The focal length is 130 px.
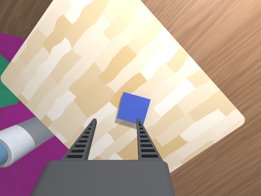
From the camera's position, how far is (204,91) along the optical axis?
0.802ft

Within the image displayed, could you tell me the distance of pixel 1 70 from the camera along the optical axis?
115.4 centimetres

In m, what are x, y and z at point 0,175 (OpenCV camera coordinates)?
(-1.635, 0.971, 1.635)

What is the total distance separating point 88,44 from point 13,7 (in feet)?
1.361

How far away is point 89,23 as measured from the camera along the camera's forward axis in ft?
0.817

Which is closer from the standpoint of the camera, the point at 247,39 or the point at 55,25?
the point at 247,39

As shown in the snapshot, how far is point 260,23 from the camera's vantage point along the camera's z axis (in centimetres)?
21.3

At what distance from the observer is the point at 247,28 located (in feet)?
0.711

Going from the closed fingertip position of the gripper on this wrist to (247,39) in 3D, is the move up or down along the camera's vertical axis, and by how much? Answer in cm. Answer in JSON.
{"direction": "up", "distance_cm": 12.4}

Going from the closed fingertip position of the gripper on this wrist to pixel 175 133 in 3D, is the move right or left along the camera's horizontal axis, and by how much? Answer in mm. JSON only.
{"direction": "right", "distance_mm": 109}

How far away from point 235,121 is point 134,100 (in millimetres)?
195

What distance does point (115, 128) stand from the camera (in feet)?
0.935

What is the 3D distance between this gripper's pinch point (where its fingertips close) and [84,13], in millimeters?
221

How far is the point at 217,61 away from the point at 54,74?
322mm

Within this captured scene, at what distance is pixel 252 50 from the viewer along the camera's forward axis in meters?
0.222

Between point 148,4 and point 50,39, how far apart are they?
20.3cm

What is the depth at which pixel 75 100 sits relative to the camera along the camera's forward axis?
11.20 inches

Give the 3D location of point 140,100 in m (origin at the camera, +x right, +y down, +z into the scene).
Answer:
(0.020, 0.005, 0.258)

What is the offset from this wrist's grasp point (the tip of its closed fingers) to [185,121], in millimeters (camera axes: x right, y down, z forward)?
(126, 21, 113)

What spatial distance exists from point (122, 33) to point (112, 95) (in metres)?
0.121

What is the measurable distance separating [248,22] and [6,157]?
0.568 meters

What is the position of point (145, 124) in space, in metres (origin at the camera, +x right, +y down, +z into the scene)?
(0.032, 0.054, 0.273)

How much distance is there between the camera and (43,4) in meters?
0.513
